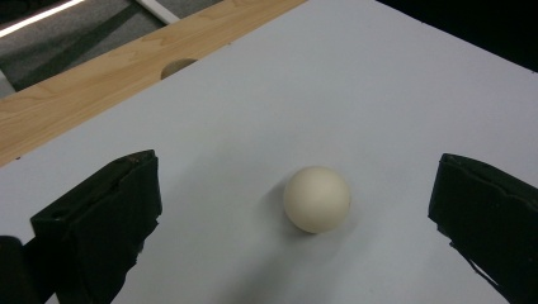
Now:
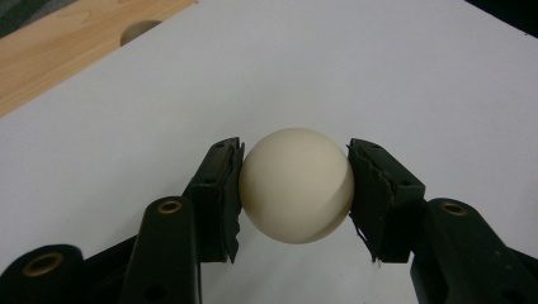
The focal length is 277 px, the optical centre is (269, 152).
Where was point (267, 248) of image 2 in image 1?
[293, 262]
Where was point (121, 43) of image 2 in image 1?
[161, 77]
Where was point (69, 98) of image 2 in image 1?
[116, 120]
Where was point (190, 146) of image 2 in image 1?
[222, 165]
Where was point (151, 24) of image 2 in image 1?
[188, 62]
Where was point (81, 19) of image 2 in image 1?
[129, 58]
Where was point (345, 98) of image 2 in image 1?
[365, 126]
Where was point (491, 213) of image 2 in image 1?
hidden
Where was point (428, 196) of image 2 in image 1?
hidden
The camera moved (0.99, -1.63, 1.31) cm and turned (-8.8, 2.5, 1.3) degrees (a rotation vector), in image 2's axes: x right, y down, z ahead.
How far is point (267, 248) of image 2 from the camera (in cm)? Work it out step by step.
Same point in image 1: (293, 262)
Lens distortion: small
Corrected for the turn = (293, 262) rotated by (8.8, -2.5, -1.3) degrees = (282, 215)
Parallax in y = 215 - 248 = -33 px
Pixels from centre = 215 - 152 = 63 px
Depth = (focal length * move down - pixels from centre * move ahead) / parallax = (277 * (-1.63) - 63 * 1.31) / (-33) = (-451.51 - 82.53) / (-33) = -534.04 / (-33) = 16.2 cm
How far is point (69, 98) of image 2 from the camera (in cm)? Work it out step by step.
Same point in image 1: (116, 120)
Lens distortion: small
Corrected for the turn = (116, 120) rotated by (8.8, -2.5, -1.3) degrees = (94, 78)
Parallax in x = 94 - 69 = 25 px
Pixels from centre = 94 - 269 = -175 px
Depth = (focal length * move right - pixels from centre * move ahead) / parallax = (277 * 0.99 - (-175) * 1.31) / 25 = (274.23 - (-229.25)) / 25 = 503.48 / 25 = 20.1 cm
